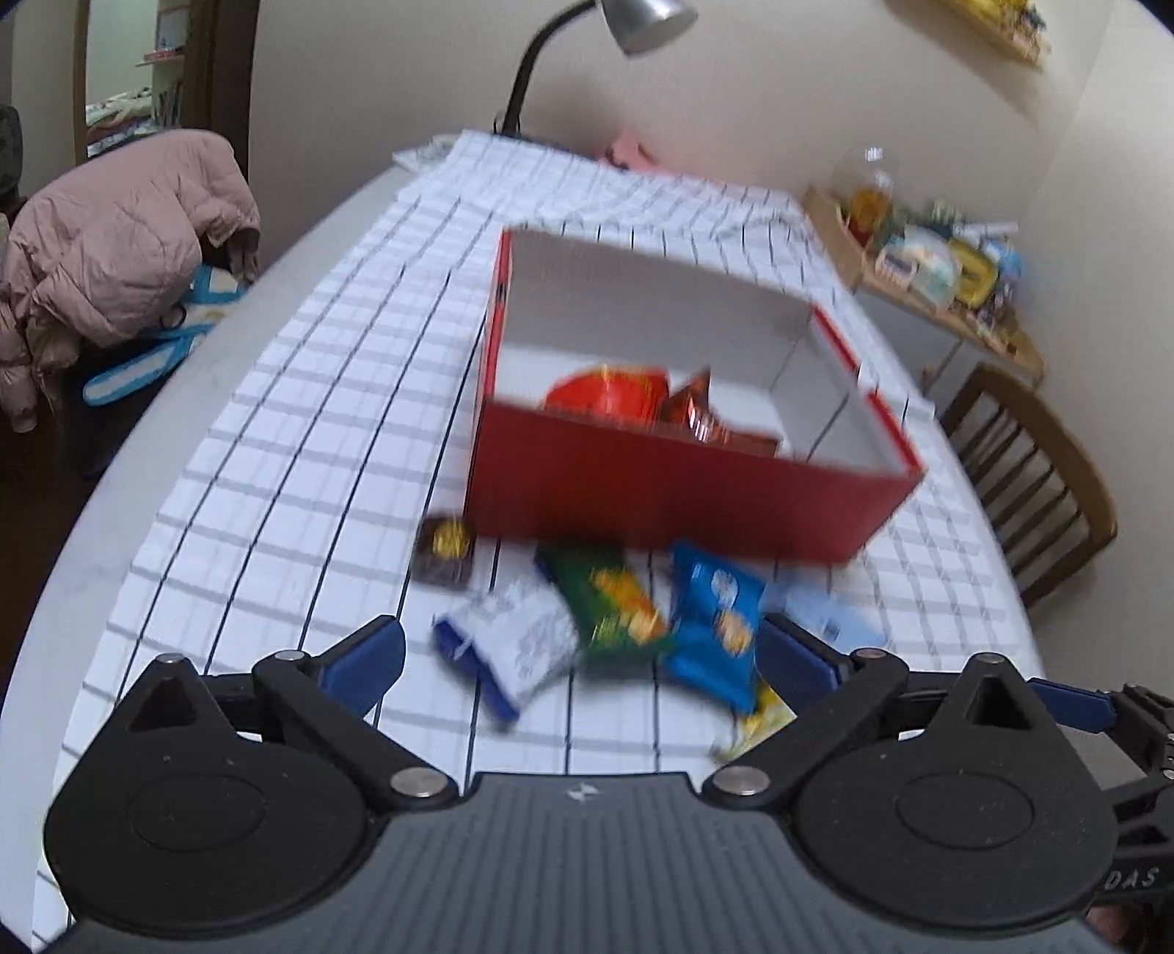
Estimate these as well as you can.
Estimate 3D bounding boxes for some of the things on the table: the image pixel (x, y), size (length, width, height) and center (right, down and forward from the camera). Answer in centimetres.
- white and blue packet: [517, 638]; [6.3, 6.0, 1.9]; [-3.8, 8.4, 26.9] cm
- green snack packet: [615, 619]; [7.8, 4.7, 3.6]; [0.6, 6.8, 28.8] cm
- blue snack packet: [717, 617]; [8.5, 5.8, 3.4]; [7.1, 8.6, 29.5] cm

